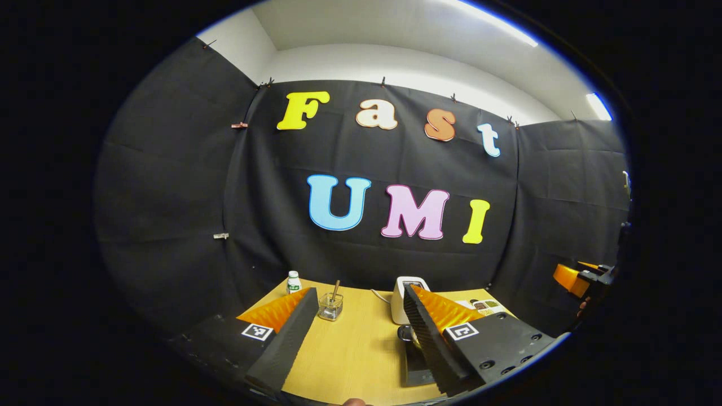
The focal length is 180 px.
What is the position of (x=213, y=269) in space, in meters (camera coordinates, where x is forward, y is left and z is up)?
(0.707, 0.829, -0.401)

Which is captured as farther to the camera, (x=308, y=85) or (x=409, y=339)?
(x=308, y=85)

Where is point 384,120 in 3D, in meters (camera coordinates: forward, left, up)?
(0.934, -0.144, 0.567)

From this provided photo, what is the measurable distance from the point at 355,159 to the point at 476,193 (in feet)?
2.477

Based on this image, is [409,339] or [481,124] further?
[481,124]

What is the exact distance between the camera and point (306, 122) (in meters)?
0.944

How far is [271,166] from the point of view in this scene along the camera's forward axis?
93.4 centimetres

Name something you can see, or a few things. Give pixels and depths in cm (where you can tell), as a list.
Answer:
- small white bottle [293,282]: 60.6 cm
- white appliance [401,293]
- stick [336,288]: 66.0 cm
- bare wooden table [361,344]

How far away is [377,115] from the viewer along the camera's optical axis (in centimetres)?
93.4

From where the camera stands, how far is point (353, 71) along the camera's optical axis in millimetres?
980

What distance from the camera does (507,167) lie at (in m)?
0.904

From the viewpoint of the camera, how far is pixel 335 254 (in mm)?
970

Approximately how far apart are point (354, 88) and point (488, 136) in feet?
3.204

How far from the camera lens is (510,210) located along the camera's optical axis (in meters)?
0.904

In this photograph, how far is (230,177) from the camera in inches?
34.25

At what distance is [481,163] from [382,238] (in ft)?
2.706

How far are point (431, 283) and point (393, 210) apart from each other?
22.21 inches
